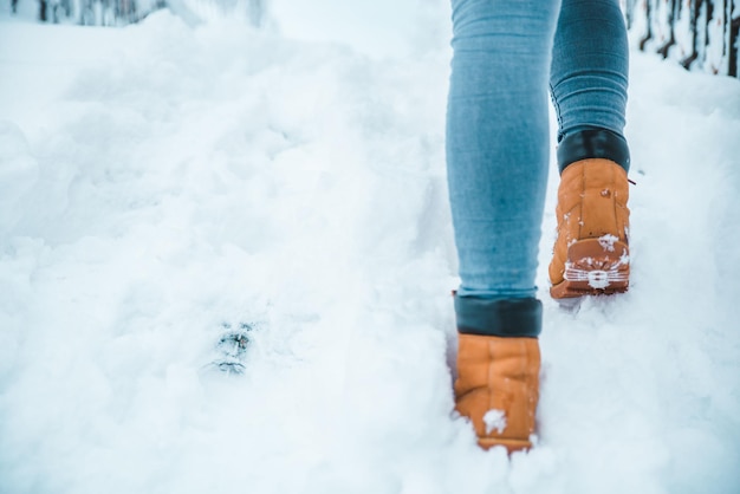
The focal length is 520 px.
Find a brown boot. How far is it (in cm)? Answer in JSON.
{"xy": [591, 231], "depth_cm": 59.9}
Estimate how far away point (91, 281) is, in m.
0.643
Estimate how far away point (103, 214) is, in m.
0.779
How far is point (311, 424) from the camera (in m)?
0.482
